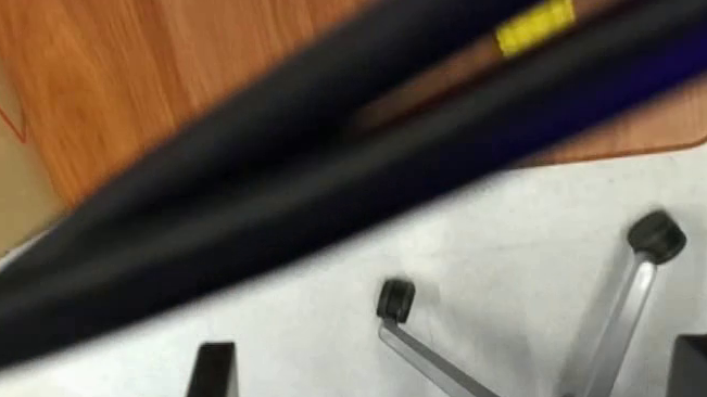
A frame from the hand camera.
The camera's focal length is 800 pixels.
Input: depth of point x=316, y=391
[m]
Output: 1.44 m
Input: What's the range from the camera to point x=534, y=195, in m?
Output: 1.24 m
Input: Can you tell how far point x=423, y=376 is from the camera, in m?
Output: 1.37 m
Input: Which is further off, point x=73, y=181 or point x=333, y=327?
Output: Point x=333, y=327
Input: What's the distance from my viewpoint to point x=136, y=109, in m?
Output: 0.42 m
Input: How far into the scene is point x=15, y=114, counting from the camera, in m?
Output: 0.44 m
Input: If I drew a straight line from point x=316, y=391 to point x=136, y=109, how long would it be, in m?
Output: 1.10 m
